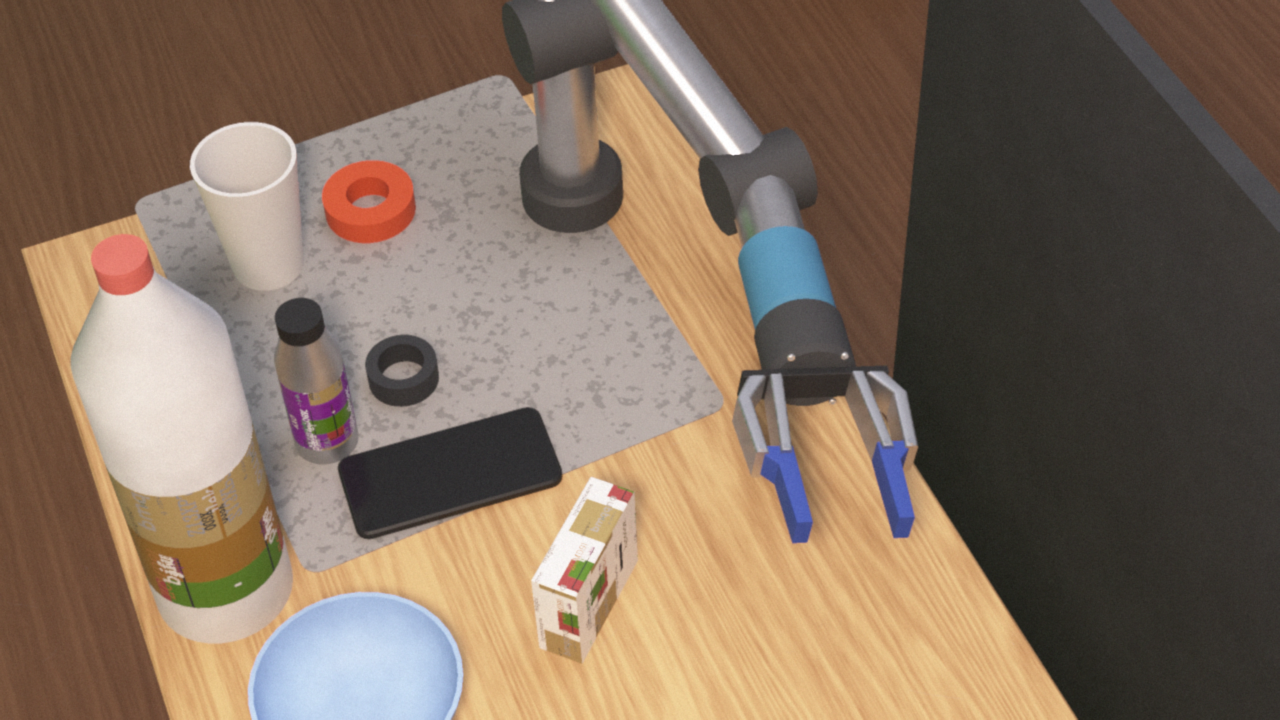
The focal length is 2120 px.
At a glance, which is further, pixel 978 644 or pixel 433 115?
pixel 433 115

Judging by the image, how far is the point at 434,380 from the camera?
1453mm

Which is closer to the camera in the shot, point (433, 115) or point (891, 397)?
point (891, 397)

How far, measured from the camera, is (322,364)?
1351 millimetres

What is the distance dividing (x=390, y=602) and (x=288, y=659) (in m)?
0.071

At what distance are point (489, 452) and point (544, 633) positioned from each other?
0.156 metres

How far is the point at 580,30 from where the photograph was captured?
1.422 meters

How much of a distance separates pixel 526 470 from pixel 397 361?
0.139 metres

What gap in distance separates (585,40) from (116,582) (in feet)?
3.724

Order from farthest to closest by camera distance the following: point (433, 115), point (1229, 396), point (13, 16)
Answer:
point (13, 16)
point (433, 115)
point (1229, 396)

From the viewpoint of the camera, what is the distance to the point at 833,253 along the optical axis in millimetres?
2600

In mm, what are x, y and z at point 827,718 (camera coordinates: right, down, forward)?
(114, 217, 1285)

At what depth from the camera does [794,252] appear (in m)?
1.358

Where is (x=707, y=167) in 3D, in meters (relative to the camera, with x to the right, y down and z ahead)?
(0.046, -0.130, 1.432)

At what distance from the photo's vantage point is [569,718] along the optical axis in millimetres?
1290

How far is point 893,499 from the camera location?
4.092ft

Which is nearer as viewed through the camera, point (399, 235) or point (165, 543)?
point (165, 543)

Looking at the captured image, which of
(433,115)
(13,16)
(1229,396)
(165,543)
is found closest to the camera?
(165,543)

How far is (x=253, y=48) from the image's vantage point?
2876 millimetres

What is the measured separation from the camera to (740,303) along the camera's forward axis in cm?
150.3

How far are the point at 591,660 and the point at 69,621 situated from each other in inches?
44.72

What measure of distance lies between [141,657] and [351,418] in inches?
37.44

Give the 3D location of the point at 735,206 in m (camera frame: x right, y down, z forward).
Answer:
(0.064, -0.102, 1.410)
